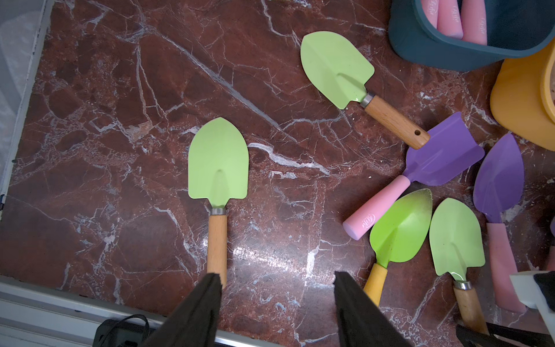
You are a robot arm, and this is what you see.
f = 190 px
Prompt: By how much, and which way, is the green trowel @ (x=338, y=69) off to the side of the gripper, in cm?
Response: 8.1 centimetres to the right

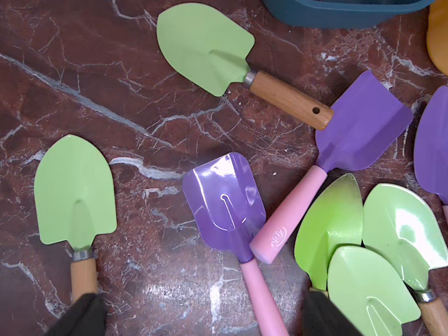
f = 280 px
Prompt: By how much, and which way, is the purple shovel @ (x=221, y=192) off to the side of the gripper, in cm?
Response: 1.9 centimetres to the right

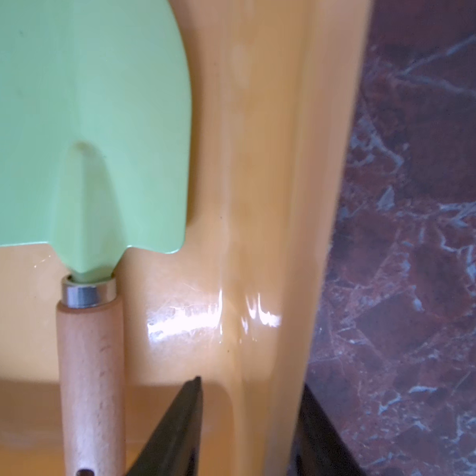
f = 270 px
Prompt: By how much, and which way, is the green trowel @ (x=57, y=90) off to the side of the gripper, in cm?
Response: 5.8 centimetres to the left

